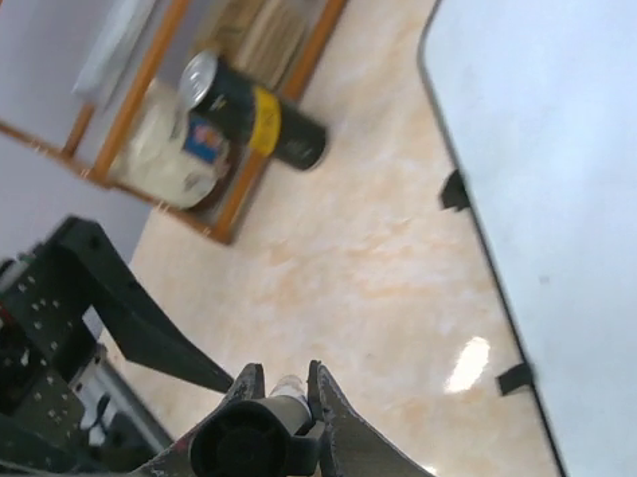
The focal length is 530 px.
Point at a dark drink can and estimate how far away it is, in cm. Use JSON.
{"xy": [221, 96], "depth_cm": 44.8}
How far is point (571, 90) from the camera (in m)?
0.28
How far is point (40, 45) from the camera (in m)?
0.68
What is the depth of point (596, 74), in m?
0.26
